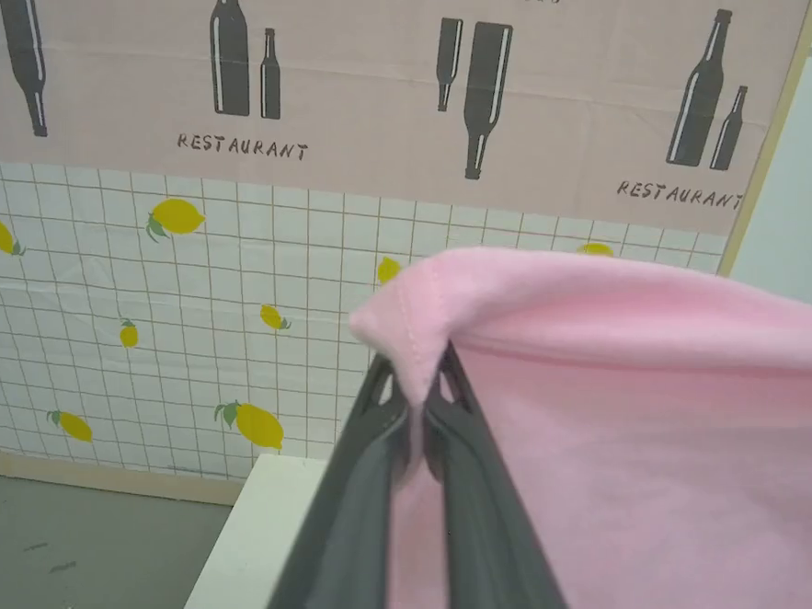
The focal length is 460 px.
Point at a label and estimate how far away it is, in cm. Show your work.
Position in the image: (193, 141)
Edge pixels: (178, 139), (305, 152)
Apparent size = √((305 - 178)² + (152 - 139)²) = 128 px
Physical size ≈ 15.9 cm
Distance from the camera = focal length · physical size / apparent size = 460 · 15.9 / 128 = 57.1 cm
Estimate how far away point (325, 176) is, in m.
0.57
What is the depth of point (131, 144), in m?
0.57
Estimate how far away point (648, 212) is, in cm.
57.3
